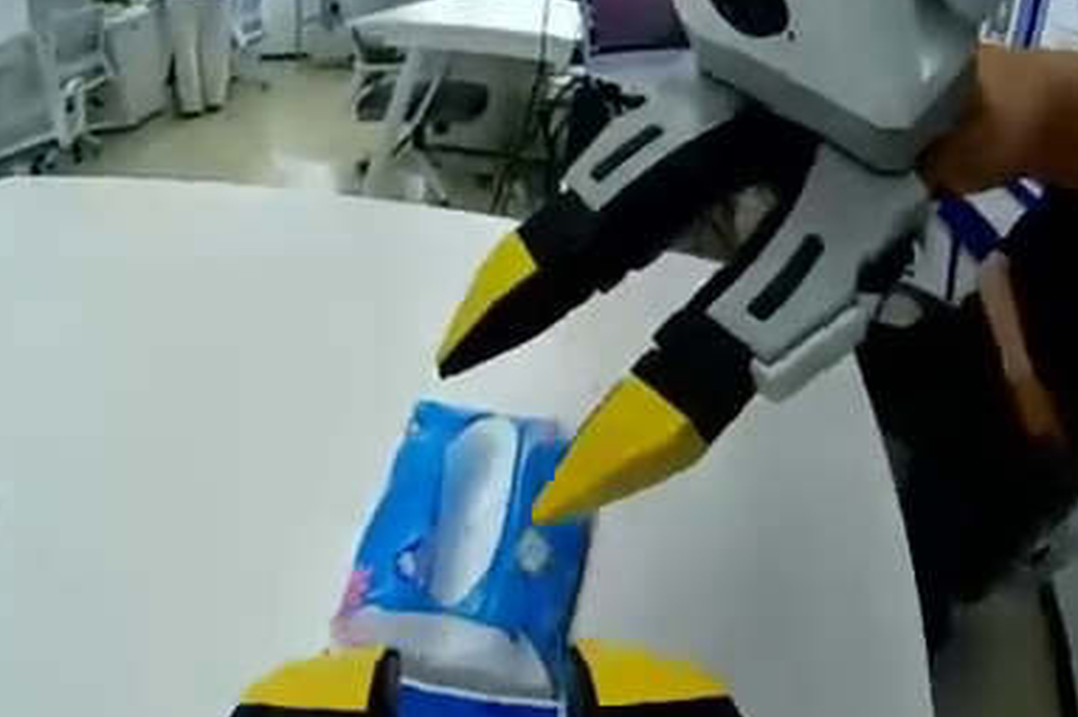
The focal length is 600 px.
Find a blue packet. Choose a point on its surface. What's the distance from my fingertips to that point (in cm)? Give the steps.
Where the fingertips would meet: at (475, 614), depth: about 12.4 cm
Blue packet: at (460, 586), depth: about 22.8 cm
Forward = object depth - fingertip depth = 22.8 - 12.4 = 10.4 cm
Right of the fingertips: about -0.8 cm
Down from the fingertips: about 3.0 cm
Total distance = sqrt(forward^2 + right^2 + down^2) = sqrt(10.4^2 + (-0.8)^2 + 3.0^2) = 10.9 cm
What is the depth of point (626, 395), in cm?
14.2
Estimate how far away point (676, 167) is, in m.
0.162
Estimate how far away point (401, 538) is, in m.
0.243
